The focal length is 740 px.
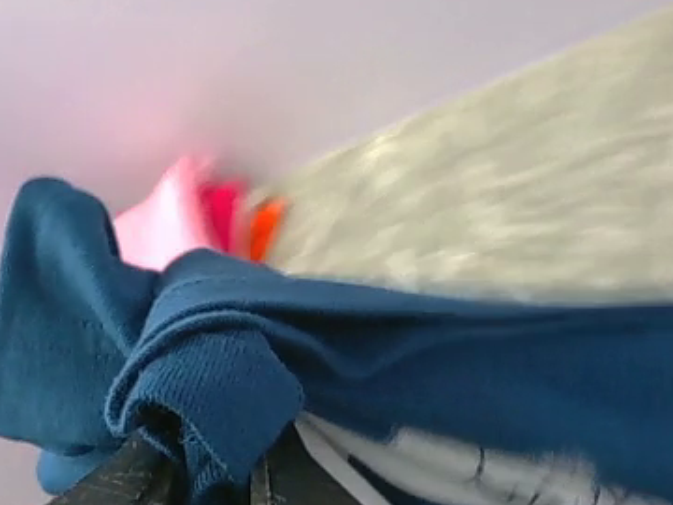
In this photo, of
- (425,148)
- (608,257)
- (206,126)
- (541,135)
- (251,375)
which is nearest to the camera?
(251,375)

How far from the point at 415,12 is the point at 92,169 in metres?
0.51

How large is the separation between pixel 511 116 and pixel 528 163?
0.201ft

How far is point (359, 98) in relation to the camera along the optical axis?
84.0cm

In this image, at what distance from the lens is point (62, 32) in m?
0.78

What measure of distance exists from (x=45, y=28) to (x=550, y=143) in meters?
0.53

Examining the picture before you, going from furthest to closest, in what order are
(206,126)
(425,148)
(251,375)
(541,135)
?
1. (206,126)
2. (425,148)
3. (541,135)
4. (251,375)

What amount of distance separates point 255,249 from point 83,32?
1.041ft

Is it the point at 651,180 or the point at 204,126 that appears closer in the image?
the point at 651,180

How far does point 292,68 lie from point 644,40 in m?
0.34

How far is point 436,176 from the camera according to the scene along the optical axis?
785 mm

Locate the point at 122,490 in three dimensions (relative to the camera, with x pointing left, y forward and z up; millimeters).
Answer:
(26, 87, -29)

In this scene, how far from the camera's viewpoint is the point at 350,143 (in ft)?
2.96

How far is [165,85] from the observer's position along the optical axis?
841 millimetres

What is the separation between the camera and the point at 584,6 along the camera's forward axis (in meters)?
0.71

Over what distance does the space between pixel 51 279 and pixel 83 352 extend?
0.70 inches

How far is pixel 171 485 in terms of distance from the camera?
0.307ft

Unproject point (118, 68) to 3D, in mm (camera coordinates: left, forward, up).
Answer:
(245, 819, 206)

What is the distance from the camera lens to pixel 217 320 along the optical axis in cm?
11.8

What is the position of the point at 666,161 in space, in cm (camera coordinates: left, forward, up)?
(-26.3, 62.9, 7.1)

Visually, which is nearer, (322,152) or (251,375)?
(251,375)

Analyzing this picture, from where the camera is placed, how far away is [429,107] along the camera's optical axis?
0.84 metres

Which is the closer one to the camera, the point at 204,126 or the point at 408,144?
the point at 408,144
